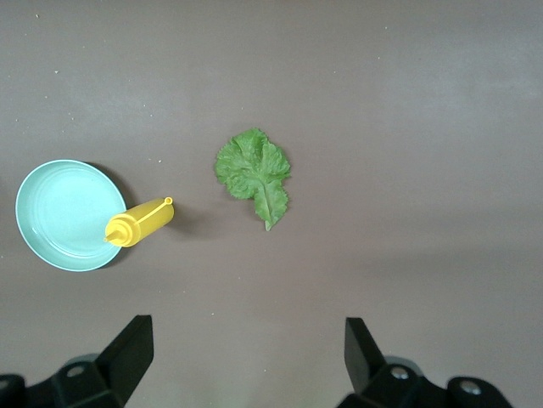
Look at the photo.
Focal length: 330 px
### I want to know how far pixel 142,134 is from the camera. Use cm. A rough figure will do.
Roughly 56 cm

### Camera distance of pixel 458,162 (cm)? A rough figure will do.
Roughly 54 cm

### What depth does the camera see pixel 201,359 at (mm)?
Roughly 633 mm

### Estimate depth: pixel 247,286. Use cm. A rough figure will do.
Roughly 60 cm

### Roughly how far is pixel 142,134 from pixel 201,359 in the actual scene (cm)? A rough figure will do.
Roughly 43 cm

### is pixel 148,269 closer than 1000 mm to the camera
Yes

